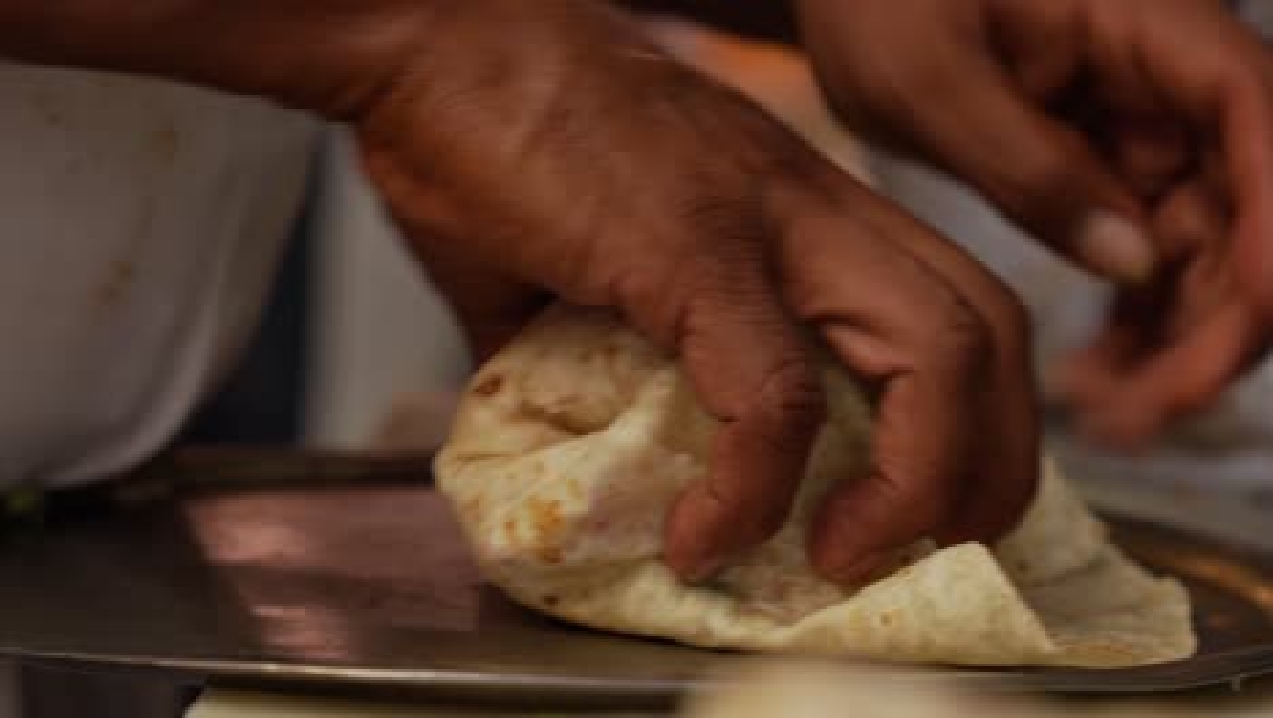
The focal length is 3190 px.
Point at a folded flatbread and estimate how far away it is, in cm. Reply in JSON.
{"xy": [646, 439], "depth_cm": 71.9}
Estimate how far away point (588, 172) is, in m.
0.70
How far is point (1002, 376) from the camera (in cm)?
74.1
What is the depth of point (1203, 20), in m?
0.90
